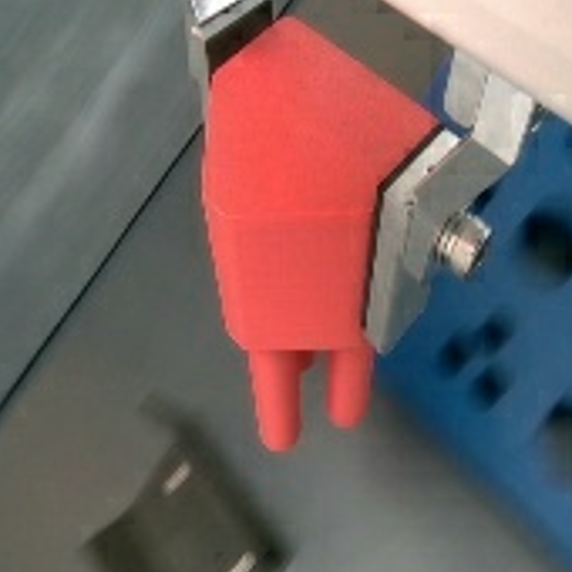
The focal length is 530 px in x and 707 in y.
point (x=21, y=159) camera range - 464 mm
point (x=371, y=42) distance from lens - 485 mm
point (x=270, y=496) depth from viewpoint - 399 mm
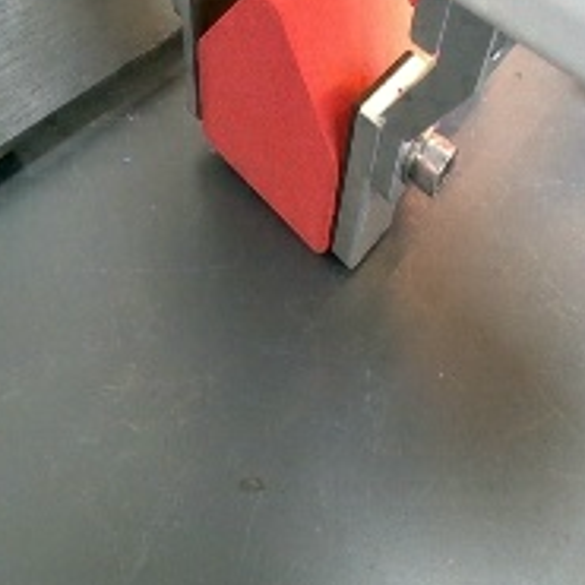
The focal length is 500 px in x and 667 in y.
point (x=83, y=159) camera range - 161 mm
point (x=55, y=143) distance from lens - 164 mm
point (x=507, y=232) depth from viewpoint - 146 mm
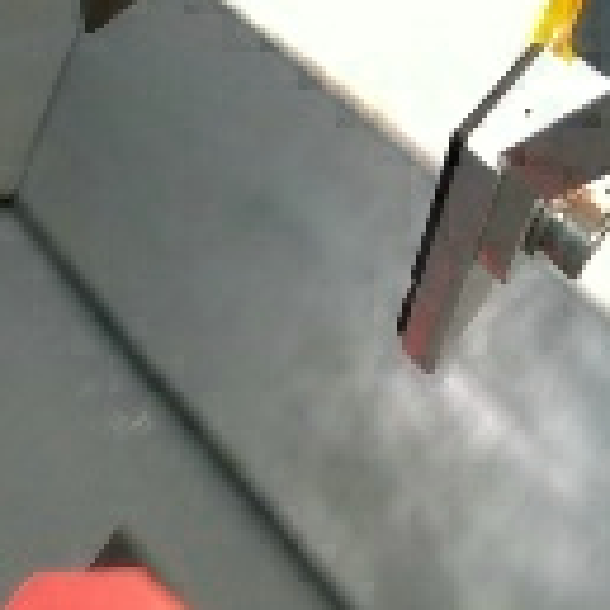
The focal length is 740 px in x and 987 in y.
point (x=267, y=16) camera range - 635 mm
point (x=30, y=546) distance from lens - 322 mm
point (x=489, y=602) depth from viewpoint - 394 mm
